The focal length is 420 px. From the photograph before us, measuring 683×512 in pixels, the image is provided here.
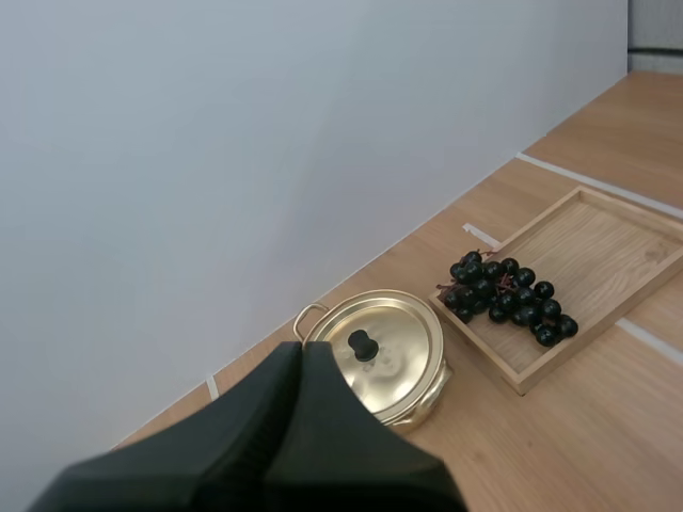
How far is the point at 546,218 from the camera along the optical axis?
0.551 m

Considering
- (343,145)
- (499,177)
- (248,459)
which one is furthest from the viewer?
(499,177)

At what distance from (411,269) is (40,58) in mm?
487

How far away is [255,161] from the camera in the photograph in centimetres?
50.4

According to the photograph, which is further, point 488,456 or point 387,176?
point 387,176

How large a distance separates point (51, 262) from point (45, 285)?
0.096 feet

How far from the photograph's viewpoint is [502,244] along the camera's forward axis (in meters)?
0.544

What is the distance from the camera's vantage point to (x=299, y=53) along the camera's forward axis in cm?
46.7

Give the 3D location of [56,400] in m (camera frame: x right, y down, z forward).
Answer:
(-0.378, 0.196, 0.536)

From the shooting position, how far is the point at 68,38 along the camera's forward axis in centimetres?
37.0

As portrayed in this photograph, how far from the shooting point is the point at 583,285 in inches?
18.62

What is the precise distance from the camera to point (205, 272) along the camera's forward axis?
21.51 inches

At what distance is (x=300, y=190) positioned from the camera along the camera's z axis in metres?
0.551

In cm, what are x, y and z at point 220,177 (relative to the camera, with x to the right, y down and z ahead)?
(-15.0, -8.6, 49.5)

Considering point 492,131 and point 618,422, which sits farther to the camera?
point 492,131

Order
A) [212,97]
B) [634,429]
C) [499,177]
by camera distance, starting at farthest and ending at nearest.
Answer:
[499,177] → [212,97] → [634,429]

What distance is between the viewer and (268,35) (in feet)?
1.455

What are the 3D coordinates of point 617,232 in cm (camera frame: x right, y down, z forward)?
(32.9, -2.2, 50.3)

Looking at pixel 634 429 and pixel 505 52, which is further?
pixel 505 52

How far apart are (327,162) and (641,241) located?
0.390 metres

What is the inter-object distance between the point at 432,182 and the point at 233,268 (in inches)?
12.78

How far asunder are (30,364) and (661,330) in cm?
70.4

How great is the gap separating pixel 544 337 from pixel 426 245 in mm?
250
